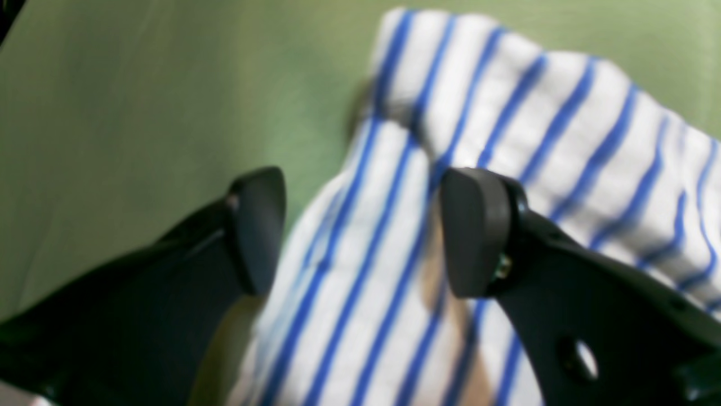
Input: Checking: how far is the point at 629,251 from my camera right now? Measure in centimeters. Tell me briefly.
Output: Estimated at 11.6 cm.
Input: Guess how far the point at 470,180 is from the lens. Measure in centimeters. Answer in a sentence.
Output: It's roughly 8.6 cm from the lens.
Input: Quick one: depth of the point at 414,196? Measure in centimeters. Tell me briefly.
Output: Estimated at 12.4 cm.
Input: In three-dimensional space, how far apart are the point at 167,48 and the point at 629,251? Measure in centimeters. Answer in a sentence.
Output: I'd say 22.0 cm.
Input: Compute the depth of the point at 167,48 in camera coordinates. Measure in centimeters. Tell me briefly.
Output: About 14.6 cm.
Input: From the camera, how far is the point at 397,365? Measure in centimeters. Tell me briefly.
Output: Maybe 11.7 cm.
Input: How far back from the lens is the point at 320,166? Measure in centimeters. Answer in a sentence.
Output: I'd estimate 13.2 cm.
